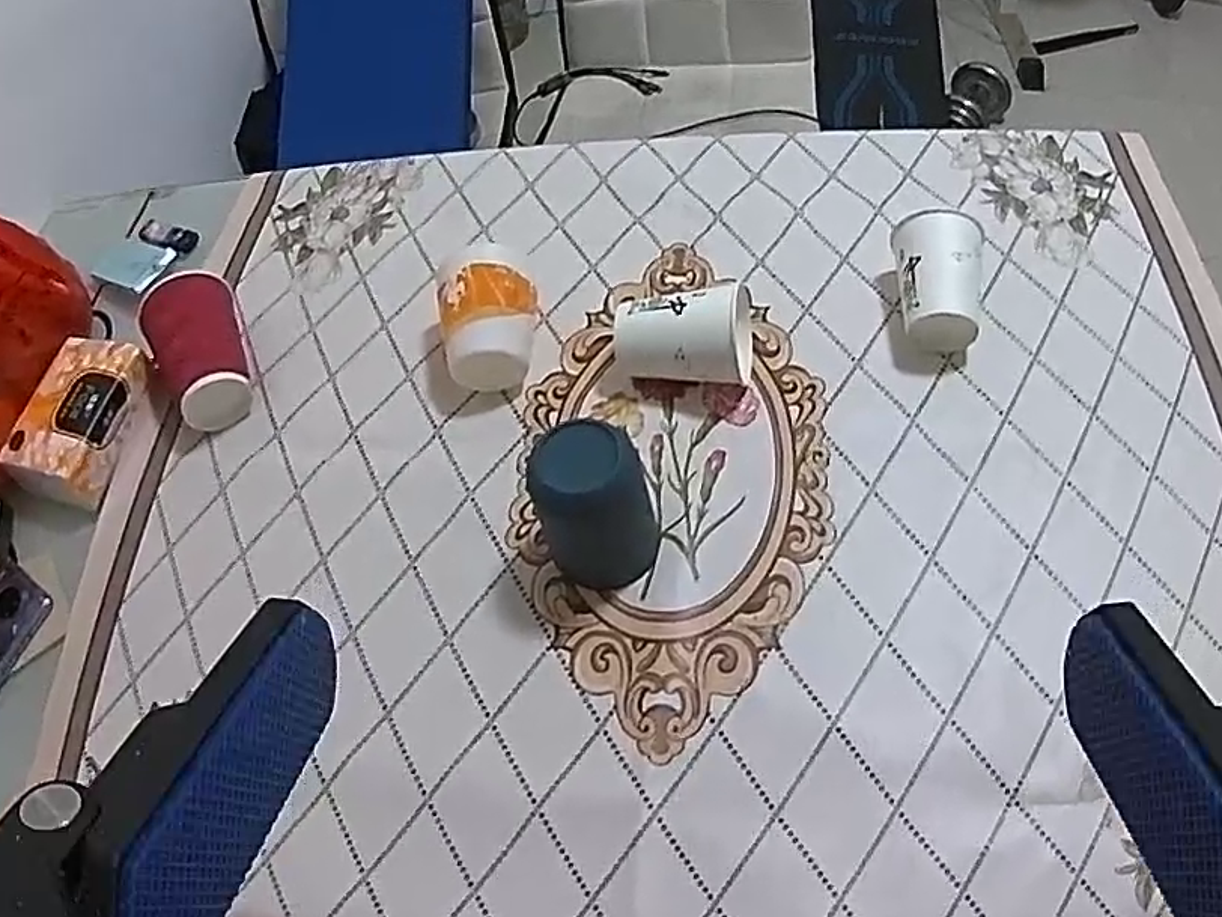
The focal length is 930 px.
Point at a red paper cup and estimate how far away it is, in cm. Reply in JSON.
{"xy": [196, 351], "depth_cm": 64.7}
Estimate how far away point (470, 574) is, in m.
0.588
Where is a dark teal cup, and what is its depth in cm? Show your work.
Pixel: (595, 505)
Endpoints: (540, 520), (653, 488)
Size in the image = √((653 - 540)² + (520 - 488)²) = 117 px
Actual size ≈ 6.8 cm
Depth = focal length × actual size / size in the image = 930 × 6.8 / 117 = 54.1 cm
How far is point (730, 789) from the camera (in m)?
0.489
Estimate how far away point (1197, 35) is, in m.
2.249
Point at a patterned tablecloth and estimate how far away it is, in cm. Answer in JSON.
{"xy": [930, 682], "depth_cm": 52.0}
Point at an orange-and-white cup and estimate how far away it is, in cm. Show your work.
Pixel: (486, 316)
Endpoints: (489, 256), (489, 395)
Size in the image = 395 - 256 = 139 px
Actual size ≈ 10.0 cm
Depth = focal length × actual size / size in the image = 930 × 10.0 / 139 = 66.9 cm
